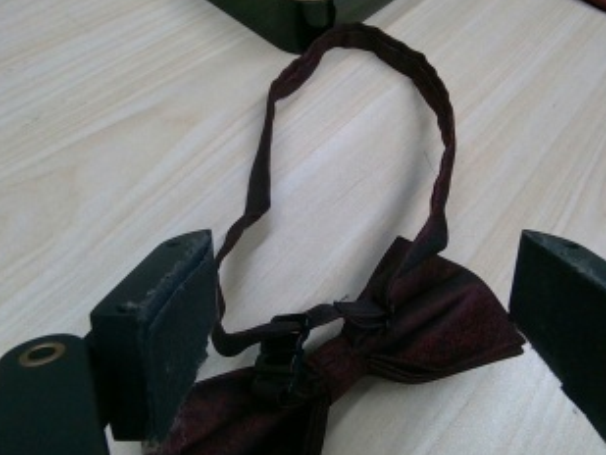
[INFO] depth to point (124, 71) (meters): 0.206
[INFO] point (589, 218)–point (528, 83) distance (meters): 0.086
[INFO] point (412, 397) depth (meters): 0.143
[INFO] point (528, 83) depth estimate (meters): 0.226
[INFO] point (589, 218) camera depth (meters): 0.185
